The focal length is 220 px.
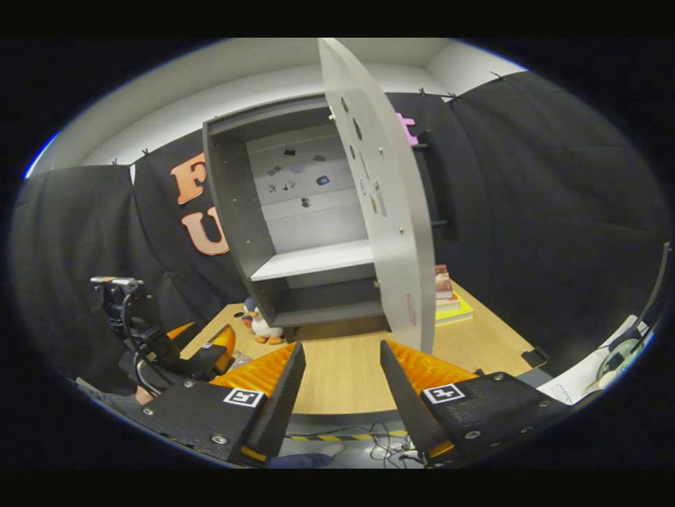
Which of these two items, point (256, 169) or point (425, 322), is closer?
point (425, 322)

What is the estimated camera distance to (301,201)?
2.726 ft

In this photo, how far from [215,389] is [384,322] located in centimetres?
68.6

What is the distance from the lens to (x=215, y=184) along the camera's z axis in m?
0.475

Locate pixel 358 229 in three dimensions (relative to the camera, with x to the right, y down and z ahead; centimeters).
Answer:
(8.6, -11.2, 88.8)

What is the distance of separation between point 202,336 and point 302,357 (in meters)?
0.943

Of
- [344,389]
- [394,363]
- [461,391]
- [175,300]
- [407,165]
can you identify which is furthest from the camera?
[175,300]

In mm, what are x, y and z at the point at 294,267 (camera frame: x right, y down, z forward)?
(-123, 46, 609)

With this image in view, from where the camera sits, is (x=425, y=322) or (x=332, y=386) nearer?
(x=425, y=322)

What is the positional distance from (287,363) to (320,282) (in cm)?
84.2

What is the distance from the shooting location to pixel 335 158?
780 mm

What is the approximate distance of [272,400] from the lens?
66mm

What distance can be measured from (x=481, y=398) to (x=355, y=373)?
1.708 feet

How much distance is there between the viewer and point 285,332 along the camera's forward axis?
68.6 centimetres

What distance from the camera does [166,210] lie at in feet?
2.410

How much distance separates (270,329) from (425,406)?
0.705m

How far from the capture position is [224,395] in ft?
0.189

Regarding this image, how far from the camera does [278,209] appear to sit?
0.829 metres

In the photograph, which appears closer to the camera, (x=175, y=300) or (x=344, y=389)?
(x=344, y=389)

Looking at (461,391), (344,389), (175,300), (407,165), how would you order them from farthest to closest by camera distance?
1. (175,300)
2. (344,389)
3. (407,165)
4. (461,391)

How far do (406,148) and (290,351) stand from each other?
191 millimetres

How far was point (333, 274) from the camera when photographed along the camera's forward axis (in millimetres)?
936

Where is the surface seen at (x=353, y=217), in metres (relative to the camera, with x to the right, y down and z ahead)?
(0.065, -0.167, 0.870)
